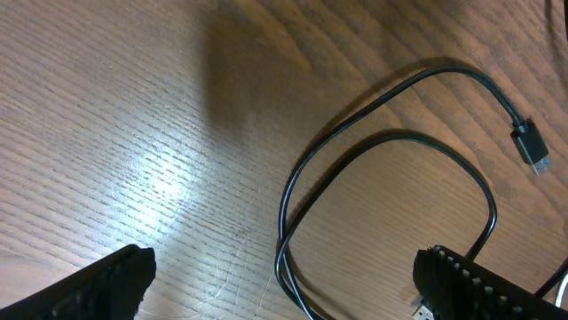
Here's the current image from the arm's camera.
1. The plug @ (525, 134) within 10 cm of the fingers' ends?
No.
